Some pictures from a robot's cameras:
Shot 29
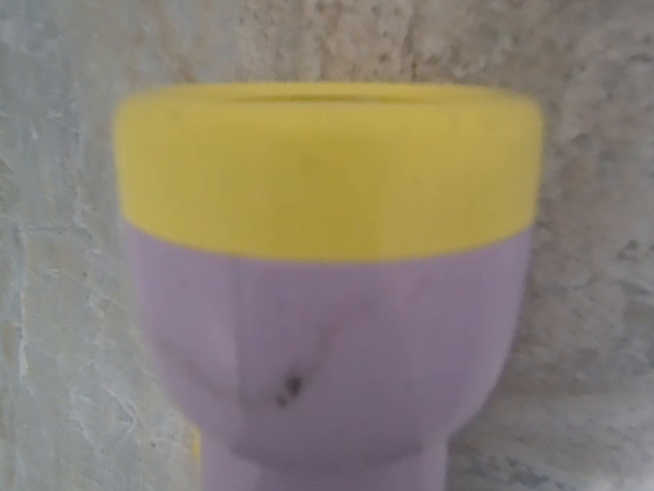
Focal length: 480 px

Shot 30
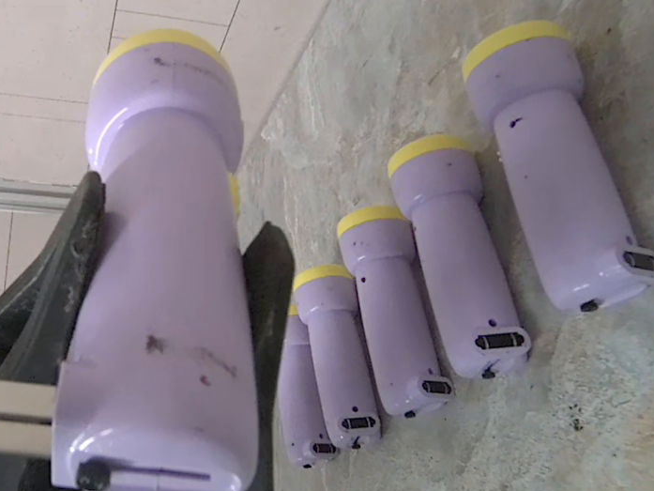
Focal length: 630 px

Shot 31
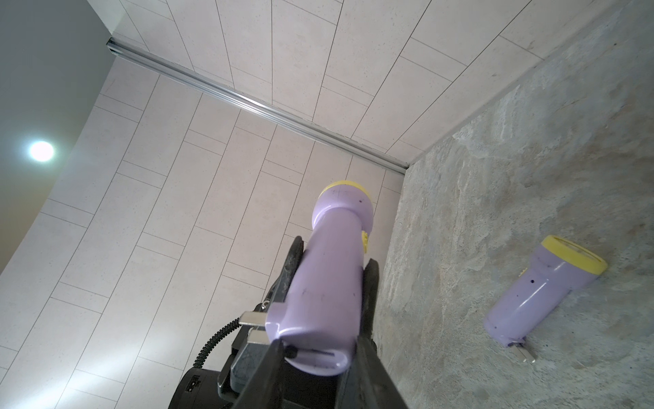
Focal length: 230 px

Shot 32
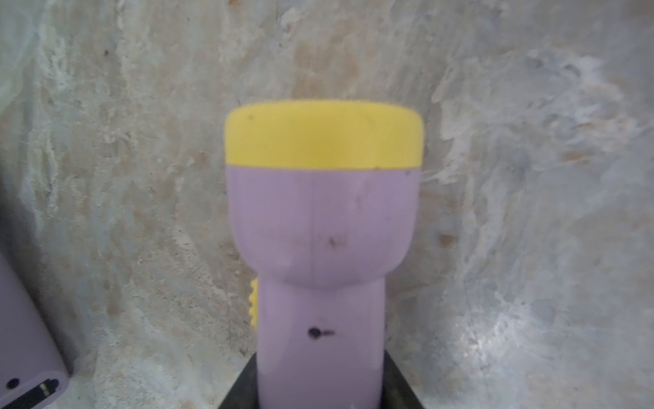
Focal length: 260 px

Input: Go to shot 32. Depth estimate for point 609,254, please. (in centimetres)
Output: 7.6 centimeters.
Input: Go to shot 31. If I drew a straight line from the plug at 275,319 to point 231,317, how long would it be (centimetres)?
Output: 60.6 centimeters.
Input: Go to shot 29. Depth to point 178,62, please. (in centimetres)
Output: 8.6 centimeters.
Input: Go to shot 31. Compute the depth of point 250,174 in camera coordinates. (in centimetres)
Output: 69.9 centimeters.
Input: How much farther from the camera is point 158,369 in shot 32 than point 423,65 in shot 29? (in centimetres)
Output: 4.5 centimeters.
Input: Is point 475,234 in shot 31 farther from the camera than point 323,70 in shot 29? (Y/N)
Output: Y.
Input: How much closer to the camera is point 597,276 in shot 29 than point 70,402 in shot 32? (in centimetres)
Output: 6.2 centimeters.
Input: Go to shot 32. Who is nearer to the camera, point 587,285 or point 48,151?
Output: Point 587,285.
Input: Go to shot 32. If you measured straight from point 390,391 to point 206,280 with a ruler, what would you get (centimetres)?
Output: 7.7 centimeters.
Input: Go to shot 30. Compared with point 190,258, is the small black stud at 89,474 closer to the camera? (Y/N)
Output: Y.
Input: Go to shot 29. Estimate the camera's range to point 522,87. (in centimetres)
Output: 6.7 centimeters.
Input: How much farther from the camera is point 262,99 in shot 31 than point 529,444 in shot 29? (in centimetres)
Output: 60.6 centimeters.
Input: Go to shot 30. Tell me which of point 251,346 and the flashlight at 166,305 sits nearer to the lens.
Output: The flashlight at 166,305.
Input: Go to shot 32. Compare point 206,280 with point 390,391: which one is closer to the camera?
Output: Point 390,391.
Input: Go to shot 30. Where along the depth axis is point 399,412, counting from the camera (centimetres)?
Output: 43.2 centimeters.
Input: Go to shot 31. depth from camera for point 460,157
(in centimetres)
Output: 48.0 centimeters.
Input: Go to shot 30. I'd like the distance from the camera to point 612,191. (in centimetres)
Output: 32.0 centimeters.
